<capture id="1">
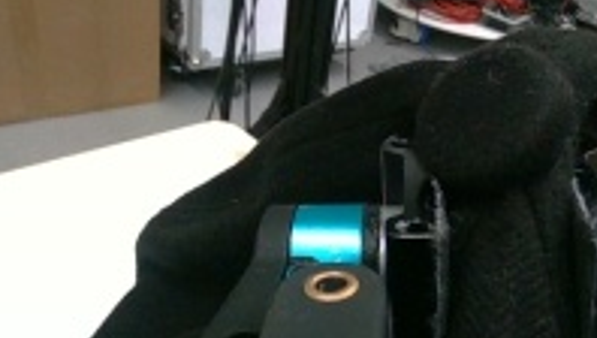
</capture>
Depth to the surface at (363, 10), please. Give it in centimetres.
232.5

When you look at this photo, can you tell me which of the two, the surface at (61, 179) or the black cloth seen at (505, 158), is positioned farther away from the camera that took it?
surface at (61, 179)

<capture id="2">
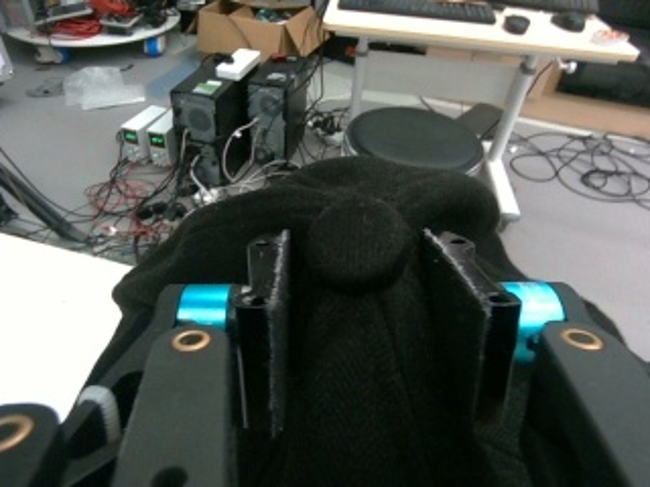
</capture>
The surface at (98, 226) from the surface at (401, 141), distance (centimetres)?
102.4

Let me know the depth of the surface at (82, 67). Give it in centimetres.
235.0

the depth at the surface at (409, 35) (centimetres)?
114.7

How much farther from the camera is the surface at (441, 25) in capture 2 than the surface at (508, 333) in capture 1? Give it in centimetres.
110.9

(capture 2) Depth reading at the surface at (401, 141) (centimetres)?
100.8

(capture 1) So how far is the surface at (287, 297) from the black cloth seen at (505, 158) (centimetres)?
3.6

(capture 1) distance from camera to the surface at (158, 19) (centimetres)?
195.3

